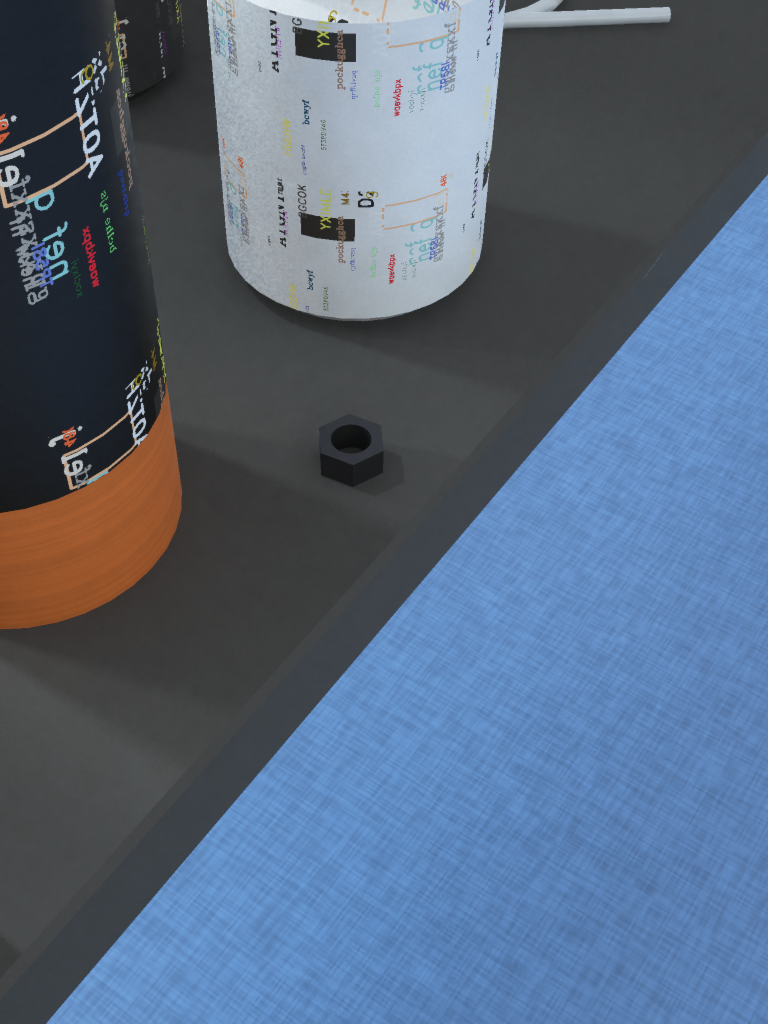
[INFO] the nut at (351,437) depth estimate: 0.341 m
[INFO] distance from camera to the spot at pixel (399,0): 0.303 m
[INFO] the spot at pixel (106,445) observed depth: 0.276 m
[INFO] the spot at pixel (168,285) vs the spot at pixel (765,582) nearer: the spot at pixel (168,285)
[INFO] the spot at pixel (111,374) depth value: 0.266 m
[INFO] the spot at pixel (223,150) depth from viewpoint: 0.356 m
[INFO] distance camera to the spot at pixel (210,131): 0.441 m
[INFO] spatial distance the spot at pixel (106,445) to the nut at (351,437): 0.082 m
